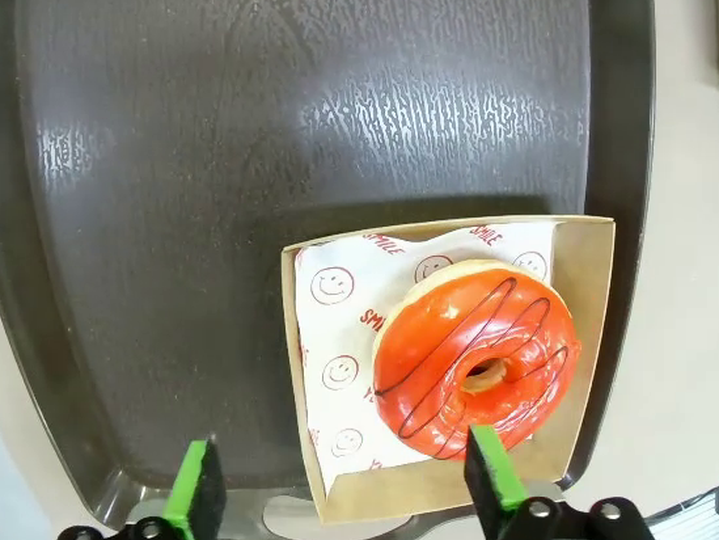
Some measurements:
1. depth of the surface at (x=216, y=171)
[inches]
7.2 inches.
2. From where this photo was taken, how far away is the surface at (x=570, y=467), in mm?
239 millimetres.
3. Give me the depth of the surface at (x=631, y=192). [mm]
182 millimetres.
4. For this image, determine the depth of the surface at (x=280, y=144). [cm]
18.2 centimetres.
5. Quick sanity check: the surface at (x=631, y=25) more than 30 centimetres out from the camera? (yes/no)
No.
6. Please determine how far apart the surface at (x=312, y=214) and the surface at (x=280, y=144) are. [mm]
31 millimetres.
